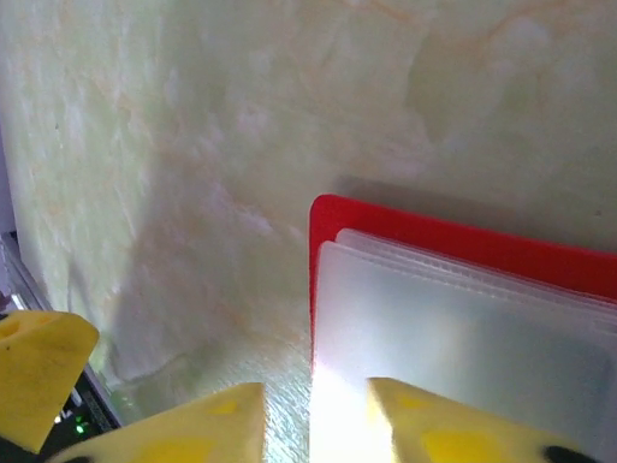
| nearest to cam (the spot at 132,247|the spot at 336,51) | spot at 336,51 |
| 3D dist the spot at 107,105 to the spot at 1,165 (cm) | 40 |
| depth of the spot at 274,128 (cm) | 13 |
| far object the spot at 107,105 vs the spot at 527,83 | spot at 107,105 |
